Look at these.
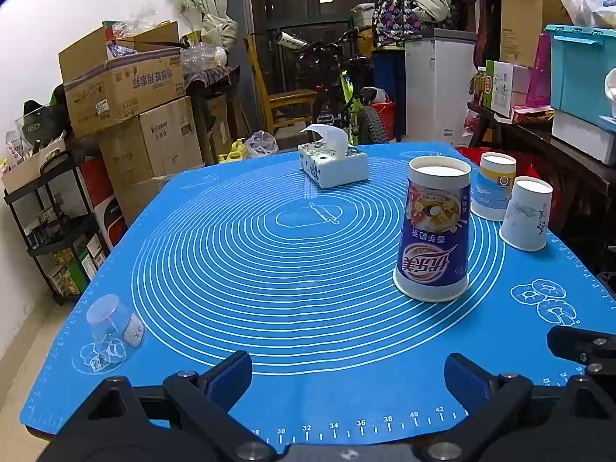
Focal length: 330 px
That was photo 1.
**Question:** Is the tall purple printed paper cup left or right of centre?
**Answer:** Right.

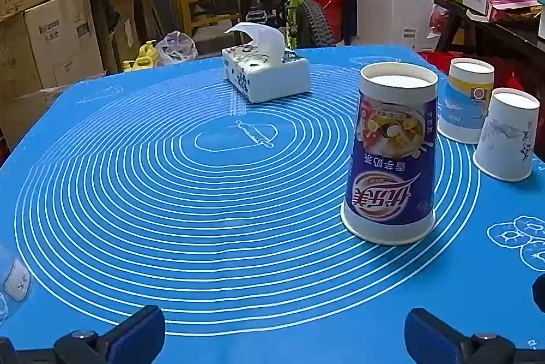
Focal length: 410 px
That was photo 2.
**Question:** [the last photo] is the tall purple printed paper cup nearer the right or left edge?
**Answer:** Right.

